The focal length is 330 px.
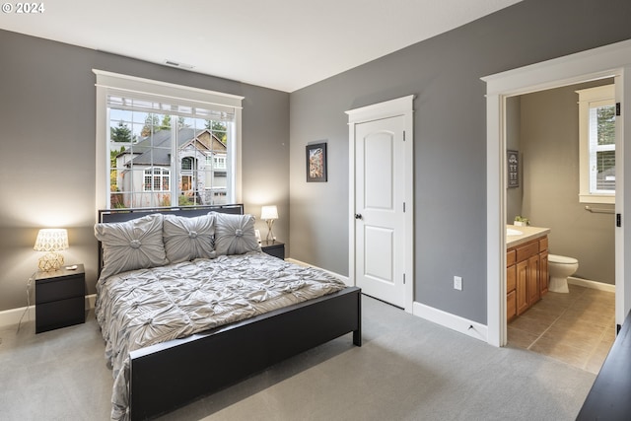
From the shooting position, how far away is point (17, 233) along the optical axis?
3.17 metres

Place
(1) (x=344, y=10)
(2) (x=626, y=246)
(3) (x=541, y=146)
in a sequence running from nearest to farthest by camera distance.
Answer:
(2) (x=626, y=246) < (1) (x=344, y=10) < (3) (x=541, y=146)

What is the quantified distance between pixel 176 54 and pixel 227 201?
6.22 ft

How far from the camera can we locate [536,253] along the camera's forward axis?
359 cm

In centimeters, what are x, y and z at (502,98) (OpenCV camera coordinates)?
(152, -92, 268)

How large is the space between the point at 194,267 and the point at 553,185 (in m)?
4.61

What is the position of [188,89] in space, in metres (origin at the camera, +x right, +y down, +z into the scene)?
(-1.58, -1.52, 4.12)

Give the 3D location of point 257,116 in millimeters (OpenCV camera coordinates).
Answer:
(-831, -1350, 4746)

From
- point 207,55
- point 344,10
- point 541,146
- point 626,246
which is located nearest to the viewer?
point 626,246

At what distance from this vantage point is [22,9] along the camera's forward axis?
2709 millimetres

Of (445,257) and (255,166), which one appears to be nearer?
(445,257)

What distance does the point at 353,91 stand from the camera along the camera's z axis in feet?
13.2

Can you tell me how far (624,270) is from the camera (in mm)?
2129

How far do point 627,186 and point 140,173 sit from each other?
448cm

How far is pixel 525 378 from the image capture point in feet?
7.43

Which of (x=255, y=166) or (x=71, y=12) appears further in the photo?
(x=255, y=166)

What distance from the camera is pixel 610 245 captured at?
3.96 metres

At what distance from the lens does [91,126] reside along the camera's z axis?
3.50 meters

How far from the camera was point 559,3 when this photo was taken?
2.35 meters

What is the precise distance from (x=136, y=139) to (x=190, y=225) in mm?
1280

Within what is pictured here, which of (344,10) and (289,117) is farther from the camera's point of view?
(289,117)

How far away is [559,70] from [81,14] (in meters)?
3.78

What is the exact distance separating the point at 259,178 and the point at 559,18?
3655mm
